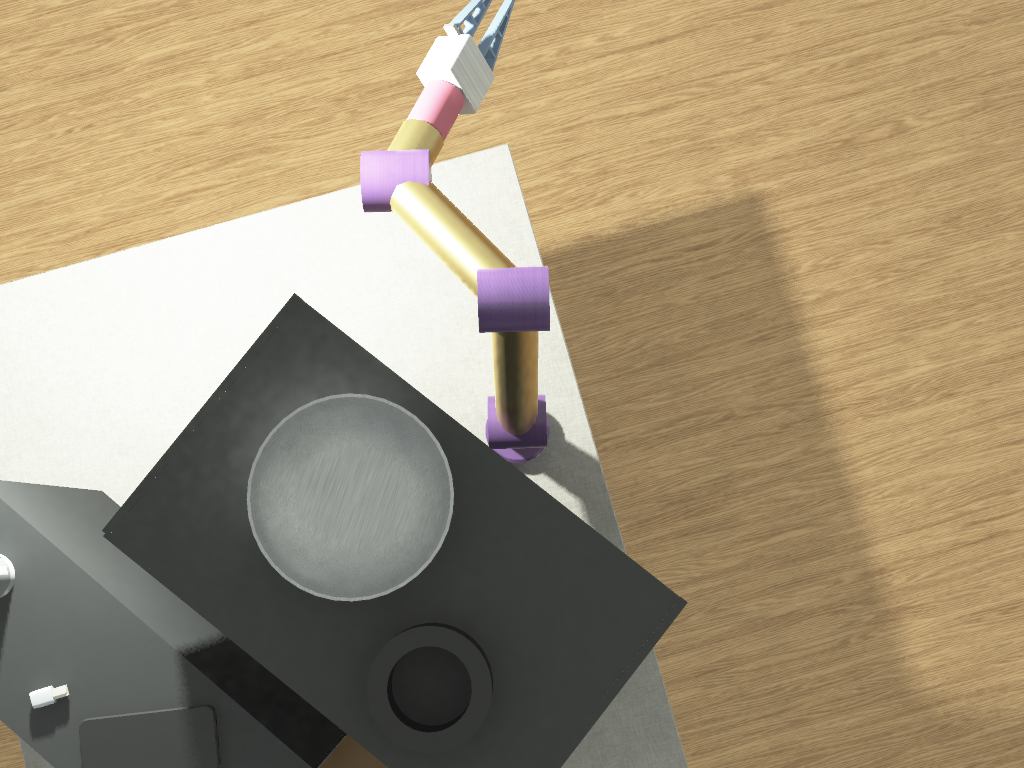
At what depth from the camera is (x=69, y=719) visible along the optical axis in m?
1.589

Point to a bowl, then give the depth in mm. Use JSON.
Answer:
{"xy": [350, 497], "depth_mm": 1387}

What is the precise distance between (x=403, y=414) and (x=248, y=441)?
15.6 centimetres

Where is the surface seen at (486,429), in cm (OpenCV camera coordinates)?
(-3.6, 6.4, 207.5)

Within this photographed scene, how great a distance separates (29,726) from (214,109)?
1.648 meters

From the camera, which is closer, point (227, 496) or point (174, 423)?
point (227, 496)

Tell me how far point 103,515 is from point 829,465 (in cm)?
148.0

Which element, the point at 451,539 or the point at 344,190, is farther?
the point at 344,190

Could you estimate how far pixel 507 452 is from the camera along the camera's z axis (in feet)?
6.788

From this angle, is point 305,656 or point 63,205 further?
point 63,205

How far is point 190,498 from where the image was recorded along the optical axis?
139.2cm

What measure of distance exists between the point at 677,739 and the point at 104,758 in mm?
829

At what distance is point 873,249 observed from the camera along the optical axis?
2.920 m

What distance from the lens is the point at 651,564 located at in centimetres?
286.0

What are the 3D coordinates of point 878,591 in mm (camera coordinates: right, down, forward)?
(706, 400, 2852)

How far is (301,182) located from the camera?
9.646 ft

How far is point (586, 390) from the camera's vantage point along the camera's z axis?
2.895 m

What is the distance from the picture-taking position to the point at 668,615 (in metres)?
1.378
